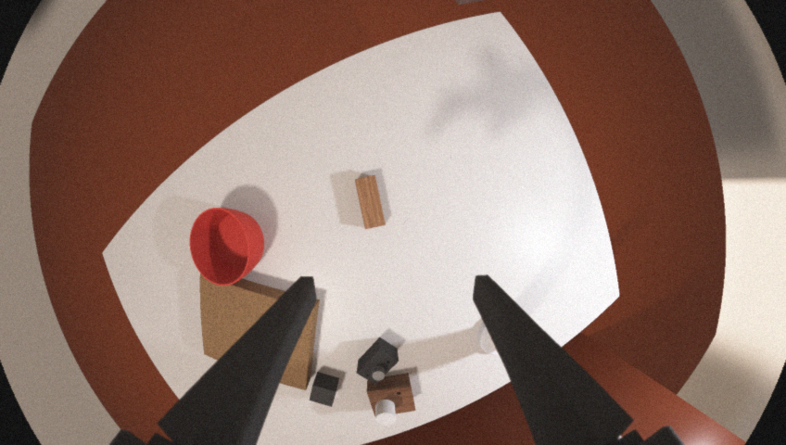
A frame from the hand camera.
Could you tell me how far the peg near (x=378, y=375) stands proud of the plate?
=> 1.7 centimetres
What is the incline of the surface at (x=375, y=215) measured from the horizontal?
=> 0 deg
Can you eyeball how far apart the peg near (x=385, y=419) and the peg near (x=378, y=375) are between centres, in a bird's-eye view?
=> 9.4 centimetres
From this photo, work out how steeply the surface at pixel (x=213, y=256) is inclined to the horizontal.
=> 80 deg
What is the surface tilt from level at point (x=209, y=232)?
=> 81 deg
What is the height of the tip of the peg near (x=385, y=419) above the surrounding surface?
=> 3.8 centimetres
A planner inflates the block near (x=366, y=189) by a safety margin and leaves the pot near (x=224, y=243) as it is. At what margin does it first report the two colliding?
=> 17.5 centimetres
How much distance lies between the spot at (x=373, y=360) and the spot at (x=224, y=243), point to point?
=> 34.0 centimetres
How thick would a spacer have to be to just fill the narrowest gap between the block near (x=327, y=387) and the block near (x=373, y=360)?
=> 6.1 centimetres
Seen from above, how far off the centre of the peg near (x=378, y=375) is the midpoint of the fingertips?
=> 23.5 centimetres
